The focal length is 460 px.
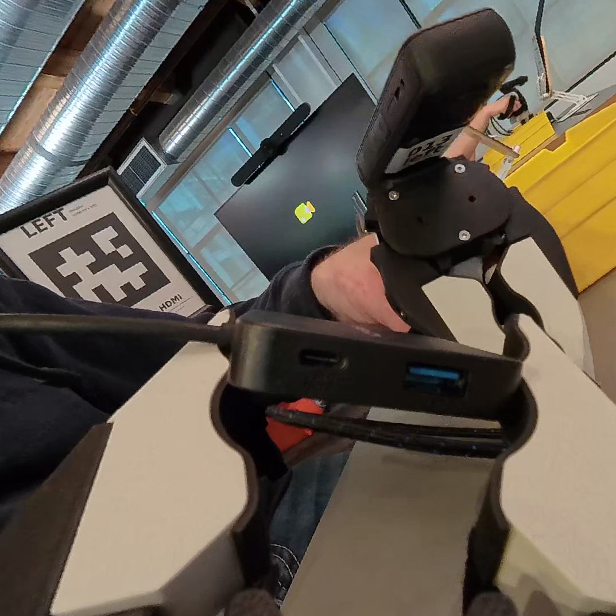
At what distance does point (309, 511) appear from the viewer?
0.382 meters

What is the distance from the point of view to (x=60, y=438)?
0.339 m

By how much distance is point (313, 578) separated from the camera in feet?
0.928

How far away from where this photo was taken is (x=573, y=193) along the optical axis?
355mm

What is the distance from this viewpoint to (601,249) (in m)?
0.362

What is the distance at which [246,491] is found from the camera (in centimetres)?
7.4

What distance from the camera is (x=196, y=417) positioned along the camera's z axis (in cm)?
9.2
